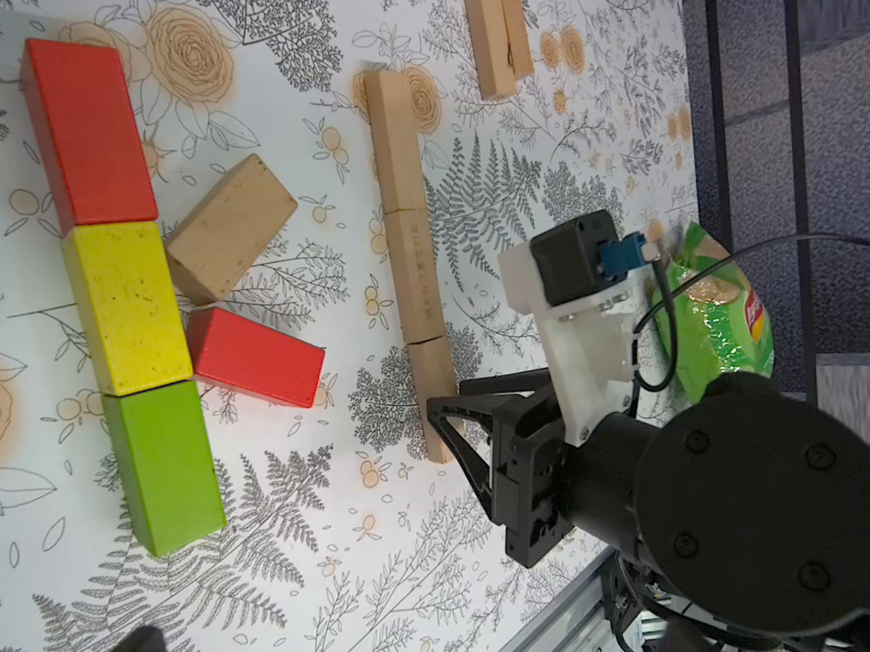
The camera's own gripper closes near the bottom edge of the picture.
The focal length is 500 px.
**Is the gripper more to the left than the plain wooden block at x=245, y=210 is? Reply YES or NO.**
NO

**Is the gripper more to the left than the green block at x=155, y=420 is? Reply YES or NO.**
NO

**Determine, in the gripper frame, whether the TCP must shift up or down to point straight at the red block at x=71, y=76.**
up

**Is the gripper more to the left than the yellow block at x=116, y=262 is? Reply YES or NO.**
NO

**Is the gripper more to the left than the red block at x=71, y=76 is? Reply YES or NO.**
NO

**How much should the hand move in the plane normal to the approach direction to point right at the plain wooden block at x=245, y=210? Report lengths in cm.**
left by 6.9 centimeters, then up by 4.5 centimeters

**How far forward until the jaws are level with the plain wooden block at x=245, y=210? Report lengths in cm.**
16.2 centimeters

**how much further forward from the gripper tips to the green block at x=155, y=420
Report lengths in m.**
0.102 meters

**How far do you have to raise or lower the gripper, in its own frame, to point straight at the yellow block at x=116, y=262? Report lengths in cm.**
up by 3.5 centimeters

